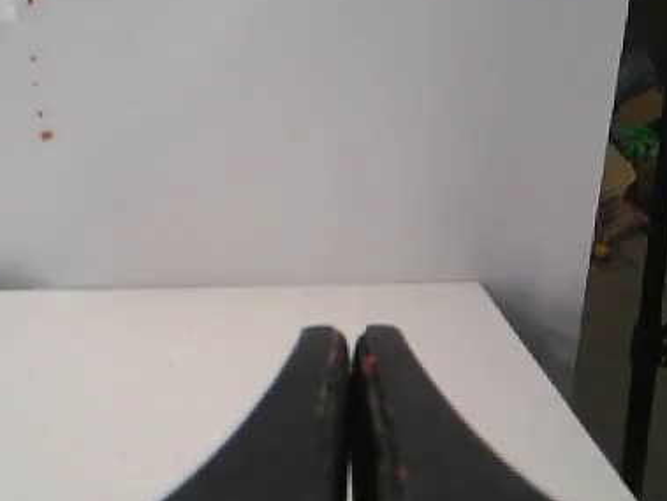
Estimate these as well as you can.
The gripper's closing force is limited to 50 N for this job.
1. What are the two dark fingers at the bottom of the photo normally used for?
Gripping and holding objects
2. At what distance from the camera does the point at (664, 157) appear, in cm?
75.8cm
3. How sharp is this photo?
The image is soft and somewhat blurry, with little fine detail.
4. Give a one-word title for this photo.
Gripper
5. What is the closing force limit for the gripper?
50 N
